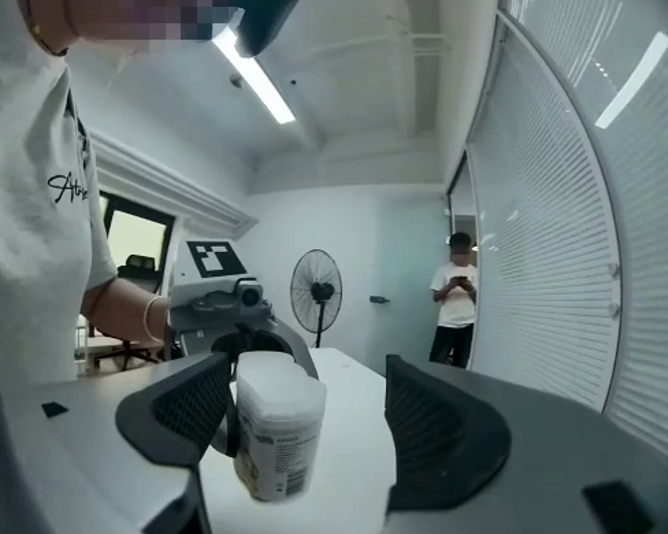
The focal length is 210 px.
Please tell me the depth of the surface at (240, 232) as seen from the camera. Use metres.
The depth is 3.255 m.
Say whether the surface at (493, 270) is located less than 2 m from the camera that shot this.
Yep.
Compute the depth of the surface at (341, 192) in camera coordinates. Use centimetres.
276.8 cm from the camera.
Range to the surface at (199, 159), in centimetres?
That's 231.3 cm.
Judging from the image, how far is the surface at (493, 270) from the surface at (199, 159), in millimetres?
My estimate is 3424 mm.
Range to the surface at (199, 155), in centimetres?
The surface at (199, 155) sits about 229.4 cm away.
